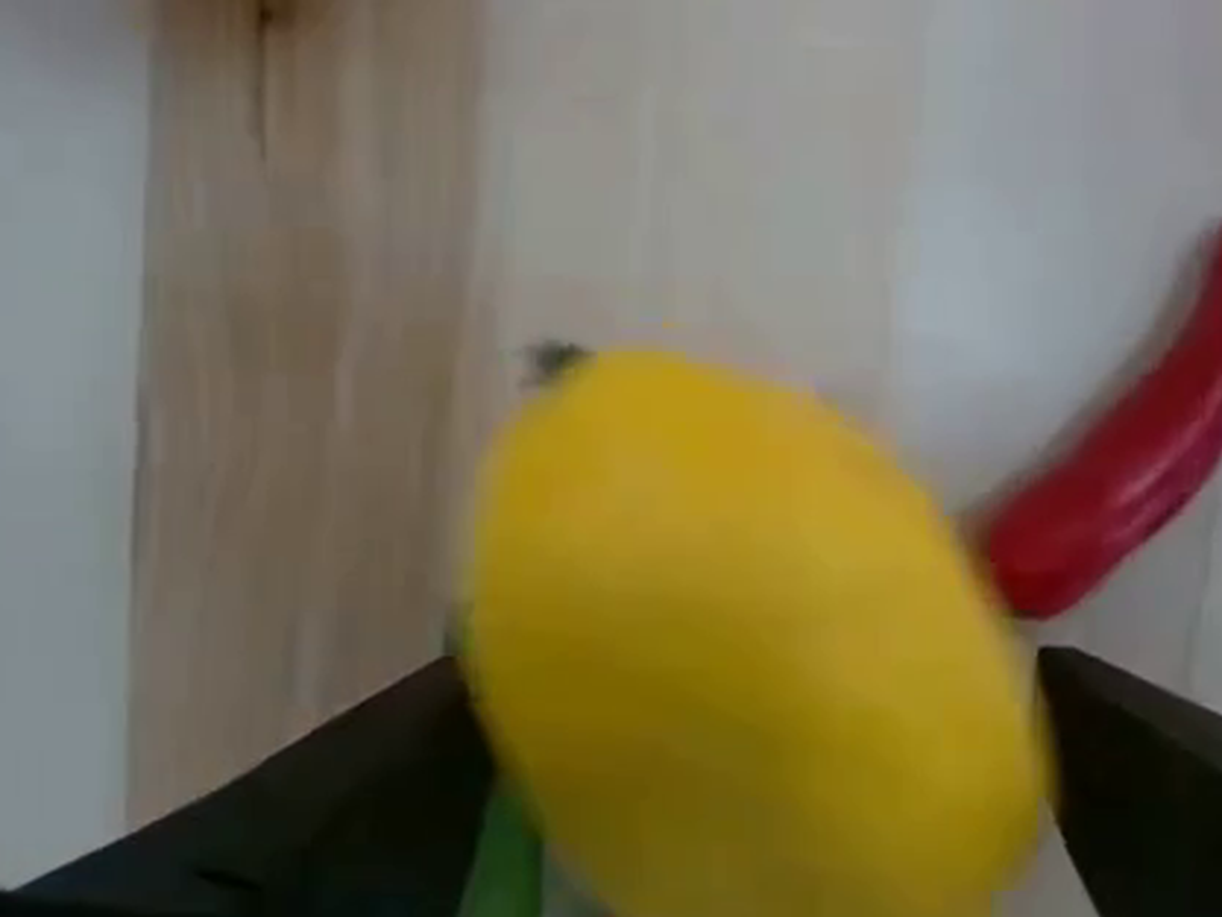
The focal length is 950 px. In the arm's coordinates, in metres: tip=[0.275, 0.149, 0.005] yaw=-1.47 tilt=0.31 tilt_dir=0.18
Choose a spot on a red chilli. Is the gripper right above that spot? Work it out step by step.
Red chilli: at (1135, 470)
Going straight down, the gripper lands at: (767, 694)
Offset right in the image ≈ 0.042 m
Offset up in the image ≈ 0.026 m
Image right, in the arm's axes = (cos(yaw), sin(yaw)) = (cos(-1.47), sin(-1.47)) = (0.101, -0.995)
Image up, in the arm's axes = (-sin(yaw), cos(yaw)) = (0.995, 0.101)
Move = offset right × image right + offset up × image up = 0.042 × (0.101, -0.995) + 0.026 × (0.995, 0.101) = (0.030, -0.039) m
New position = tip + move = (0.275, 0.149) + (0.030, -0.039) = (0.305, 0.110) m
Distance to move = √(0.030² + (-0.039)²) = 0.049 m
Lined up (within 0.02 m)? 0.049 ≥ 0.02, so no
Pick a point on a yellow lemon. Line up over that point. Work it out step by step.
Yellow lemon: at (742, 660)
Going straight down, the gripper lands at: (767, 694)
Offset right in the image ≈ -0.004 m
Offset up in the image ≈ 0.010 m
Image right, in the arm's axes = (cos(yaw), sin(yaw)) = (cos(-1.47), sin(-1.47)) = (0.101, -0.995)
Image up, in the arm's axes = (-sin(yaw), cos(yaw)) = (0.995, 0.101)
Move = offset right × image right + offset up × image up = -0.004 × (0.101, -0.995) + 0.010 × (0.995, 0.101) = (0.010, 0.005) m
New position = tip + move = (0.275, 0.149) + (0.010, 0.005) = (0.285, 0.154) m
Distance to move = √(0.010² + 0.005²) = 0.011 m
Lined up already (within 0.02 m)? 0.011 < 0.02, so yes
